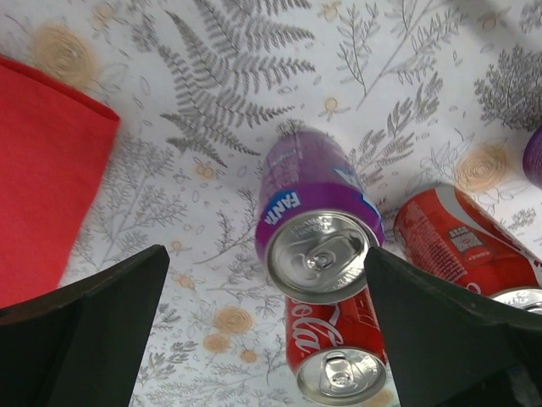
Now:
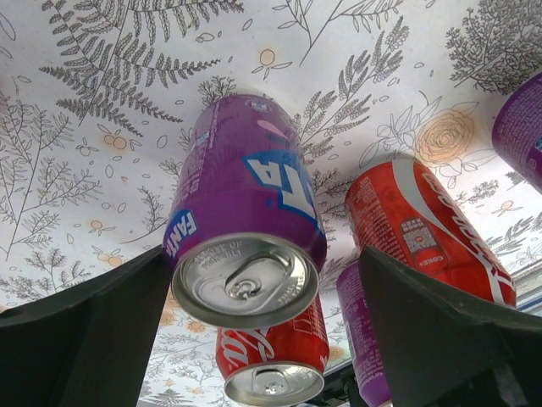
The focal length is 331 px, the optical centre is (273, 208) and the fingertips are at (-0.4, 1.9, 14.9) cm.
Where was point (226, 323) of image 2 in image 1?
[300, 297]
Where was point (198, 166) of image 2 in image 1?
[287, 171]
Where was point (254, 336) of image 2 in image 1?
[324, 325]
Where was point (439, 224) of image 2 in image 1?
[482, 230]
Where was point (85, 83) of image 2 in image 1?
[191, 125]
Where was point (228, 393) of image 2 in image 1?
[299, 386]
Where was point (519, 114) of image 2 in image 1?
out of view
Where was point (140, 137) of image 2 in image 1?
[224, 168]
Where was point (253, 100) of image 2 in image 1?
[320, 135]
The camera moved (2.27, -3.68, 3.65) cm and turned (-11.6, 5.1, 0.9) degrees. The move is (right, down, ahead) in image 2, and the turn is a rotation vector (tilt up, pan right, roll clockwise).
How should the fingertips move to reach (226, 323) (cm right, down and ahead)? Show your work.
Same point in image 1: (300, 297)
Lens distortion: small
With the camera's turn undone = (300, 297) rotated by (11.6, -5.1, -0.9) degrees = (271, 228)
Shift in y = 228 - 323 = -95 px
Pixels from centre = 228 - 208 = 20 px
Depth = (focal length * move down - pixels from centre * move ahead) / shift = (331 * (-3.68) - 20 * 3.65) / (-95) = (-1218.08 - 73) / (-95) = -1291.08 / (-95) = 13.6 cm
Right of the camera = (x - centre x) * depth / focal length = (226 - 273) * 13.6 / 331 = -1.9 cm
Down from the camera = (y - centre y) * depth / focal length = (323 - 208) * 13.6 / 331 = 4.7 cm
From the fingertips = (right, down, depth) - fingertips = (-1.9, 4.7, 13.6) - (-0.4, 1.9, 14.9) = (-1.5, 2.8, -1.3) cm
Between the fingers? maybe
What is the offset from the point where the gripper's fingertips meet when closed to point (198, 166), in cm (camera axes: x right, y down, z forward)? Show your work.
Same point in image 1: (287, 171)
Lens distortion: small
With the camera's turn undone = (287, 171) rotated by (11.6, -5.1, -0.9) degrees = (256, 101)
Shift in y = 101 - 166 = -65 px
Pixels from centre = 101 - 208 = -107 px
Depth = (focal length * move down - pixels from centre * move ahead) / shift = (331 * (-3.68) - (-107) * 3.65) / (-65) = (-1218.08 - (-390.55)) / (-65) = -827.53 / (-65) = 12.7 cm
Right of the camera = (x - centre x) * depth / focal length = (198 - 273) * 12.7 / 331 = -2.9 cm
Down from the camera = (y - centre y) * depth / focal length = (166 - 208) * 12.7 / 331 = -1.6 cm
From the fingertips = (right, down, depth) - fingertips = (-2.9, -1.6, 12.7) - (-0.4, 1.9, 14.9) = (-2.5, -3.5, -2.2) cm
Between the fingers? no
